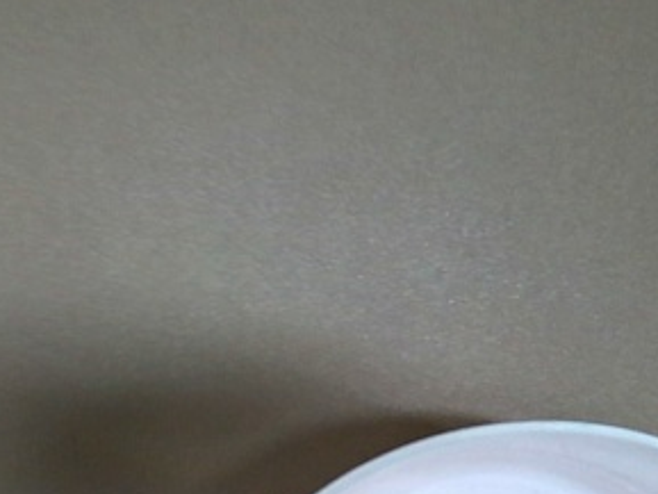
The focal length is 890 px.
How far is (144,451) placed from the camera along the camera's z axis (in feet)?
0.57

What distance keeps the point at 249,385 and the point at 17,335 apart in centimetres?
4.9

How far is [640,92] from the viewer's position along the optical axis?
0.619 ft

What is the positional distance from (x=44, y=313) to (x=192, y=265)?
0.105ft

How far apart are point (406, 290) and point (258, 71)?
5.3cm

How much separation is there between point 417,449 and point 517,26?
86mm

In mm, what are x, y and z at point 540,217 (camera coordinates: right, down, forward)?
(41, -5, 185)

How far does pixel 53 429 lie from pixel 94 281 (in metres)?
0.03

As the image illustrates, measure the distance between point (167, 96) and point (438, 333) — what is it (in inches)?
2.85

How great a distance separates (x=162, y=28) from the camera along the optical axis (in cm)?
18.0

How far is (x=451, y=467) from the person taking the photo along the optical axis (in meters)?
0.18

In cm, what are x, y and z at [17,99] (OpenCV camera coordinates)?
(-6.3, -3.0, 17.6)

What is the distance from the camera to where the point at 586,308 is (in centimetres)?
18.5

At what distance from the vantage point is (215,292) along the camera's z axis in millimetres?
178

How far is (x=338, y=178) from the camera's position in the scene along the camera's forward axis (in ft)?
0.60

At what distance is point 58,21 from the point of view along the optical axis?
17.7cm

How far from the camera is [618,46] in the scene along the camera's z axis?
0.19 meters

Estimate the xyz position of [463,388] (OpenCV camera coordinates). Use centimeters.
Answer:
(2.7, 2.9, 18.2)
